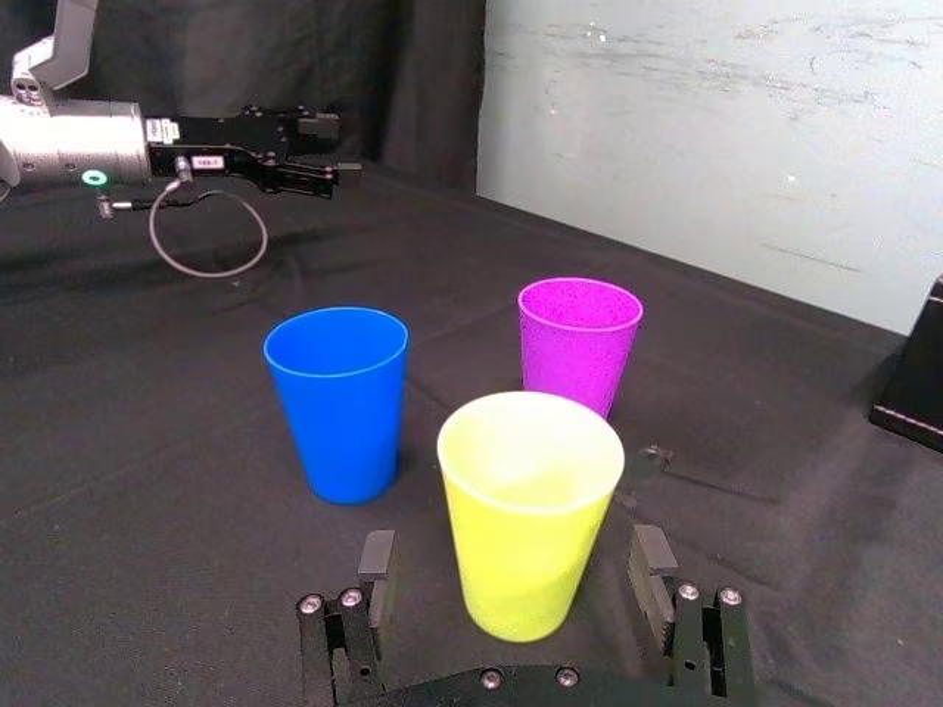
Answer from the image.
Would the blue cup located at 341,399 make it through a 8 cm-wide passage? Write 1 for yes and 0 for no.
1
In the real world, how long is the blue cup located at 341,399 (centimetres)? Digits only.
9.5
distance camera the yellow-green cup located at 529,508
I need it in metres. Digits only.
0.173
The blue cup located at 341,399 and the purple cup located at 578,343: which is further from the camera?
purple cup
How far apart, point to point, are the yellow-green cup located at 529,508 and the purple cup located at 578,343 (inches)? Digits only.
4.8
